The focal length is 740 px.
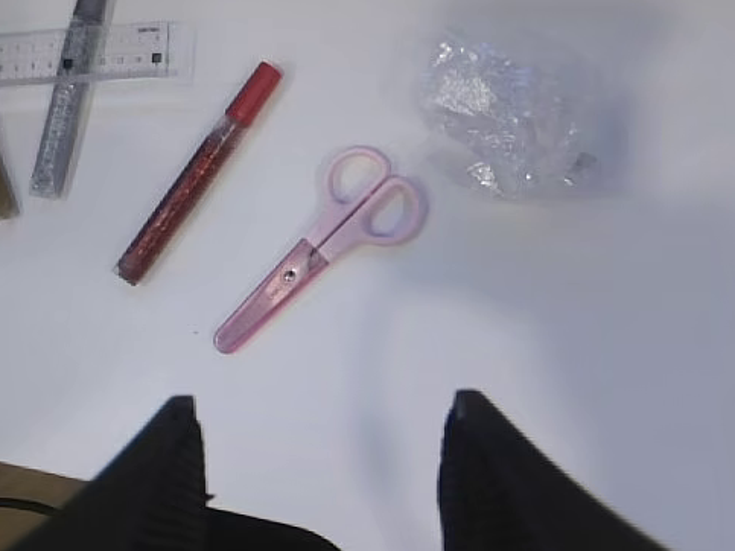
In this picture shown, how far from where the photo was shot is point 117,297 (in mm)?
380

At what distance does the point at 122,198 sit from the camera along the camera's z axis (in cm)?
38.5

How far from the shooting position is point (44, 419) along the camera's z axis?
38.1 cm

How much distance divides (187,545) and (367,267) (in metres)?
0.256

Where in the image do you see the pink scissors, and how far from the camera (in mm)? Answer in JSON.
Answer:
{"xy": [318, 244], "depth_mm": 358}

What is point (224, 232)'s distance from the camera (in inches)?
14.69

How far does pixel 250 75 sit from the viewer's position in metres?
0.378

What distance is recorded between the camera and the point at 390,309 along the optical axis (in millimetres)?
355

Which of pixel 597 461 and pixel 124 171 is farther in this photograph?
pixel 124 171

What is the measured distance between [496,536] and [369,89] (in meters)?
0.301

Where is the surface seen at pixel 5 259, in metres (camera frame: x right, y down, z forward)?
(-0.195, -0.009, 0.394)

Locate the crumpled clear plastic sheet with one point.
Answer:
(504, 110)

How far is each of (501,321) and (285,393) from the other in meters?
0.108

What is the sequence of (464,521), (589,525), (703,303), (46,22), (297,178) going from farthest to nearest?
(46,22) > (297,178) > (703,303) > (464,521) > (589,525)

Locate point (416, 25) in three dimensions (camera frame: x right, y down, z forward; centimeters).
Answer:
(2.4, -12.2, 36.5)

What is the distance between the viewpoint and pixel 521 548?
0.082 meters

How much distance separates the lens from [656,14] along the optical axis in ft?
1.130

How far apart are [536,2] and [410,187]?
0.105 m

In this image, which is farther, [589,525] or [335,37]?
[335,37]
